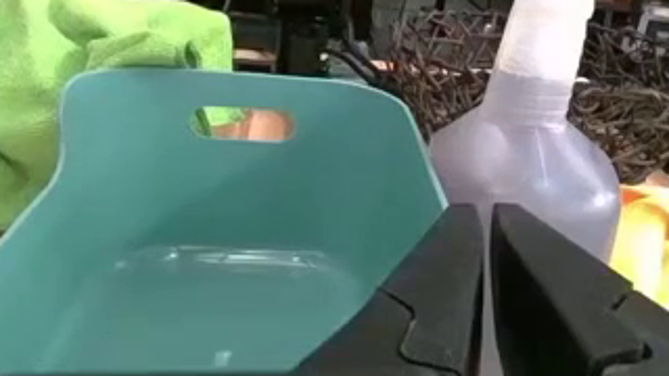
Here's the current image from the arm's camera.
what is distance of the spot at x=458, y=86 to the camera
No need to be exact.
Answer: 22 in
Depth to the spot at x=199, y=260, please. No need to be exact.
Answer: 17 in
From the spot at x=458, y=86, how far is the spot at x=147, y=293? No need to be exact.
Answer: 12 in
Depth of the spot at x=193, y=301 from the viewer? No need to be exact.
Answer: 16 in
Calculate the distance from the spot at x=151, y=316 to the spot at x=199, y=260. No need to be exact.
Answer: 2 in
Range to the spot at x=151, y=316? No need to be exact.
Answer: 15 in
